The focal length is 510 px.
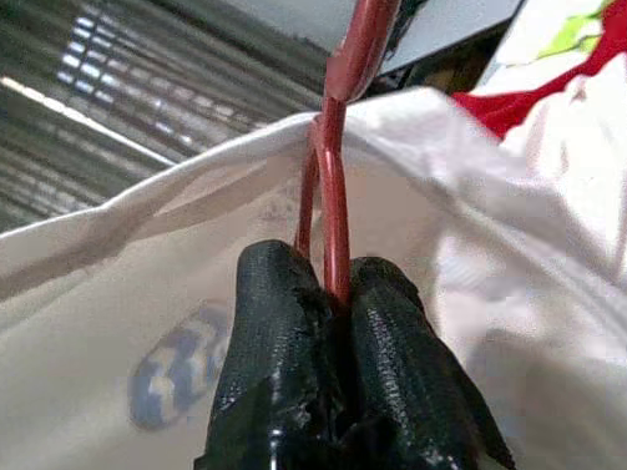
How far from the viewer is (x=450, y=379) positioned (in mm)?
65

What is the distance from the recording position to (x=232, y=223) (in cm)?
14.5

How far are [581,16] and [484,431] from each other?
48.8 cm

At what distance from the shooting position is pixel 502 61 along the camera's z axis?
56.7 centimetres

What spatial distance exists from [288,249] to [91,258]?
0.251ft

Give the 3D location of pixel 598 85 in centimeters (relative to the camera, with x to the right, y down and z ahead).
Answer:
(15.9, -8.3, 28.8)

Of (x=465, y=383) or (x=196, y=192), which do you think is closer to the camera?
(x=465, y=383)

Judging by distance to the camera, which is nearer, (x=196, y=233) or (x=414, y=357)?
(x=414, y=357)

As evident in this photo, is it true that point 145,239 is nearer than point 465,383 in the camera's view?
No

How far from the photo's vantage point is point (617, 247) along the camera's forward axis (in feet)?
0.678

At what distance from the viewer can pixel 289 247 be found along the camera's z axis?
0.297 ft

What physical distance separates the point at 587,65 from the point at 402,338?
0.319m

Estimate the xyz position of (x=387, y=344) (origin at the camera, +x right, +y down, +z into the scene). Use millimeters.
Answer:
(10, 15, 68)

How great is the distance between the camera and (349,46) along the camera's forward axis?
0.084 metres

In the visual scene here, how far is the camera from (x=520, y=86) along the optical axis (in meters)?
0.496

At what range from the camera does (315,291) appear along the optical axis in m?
0.075

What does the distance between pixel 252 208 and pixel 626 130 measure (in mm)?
193

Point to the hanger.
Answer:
(368, 13)
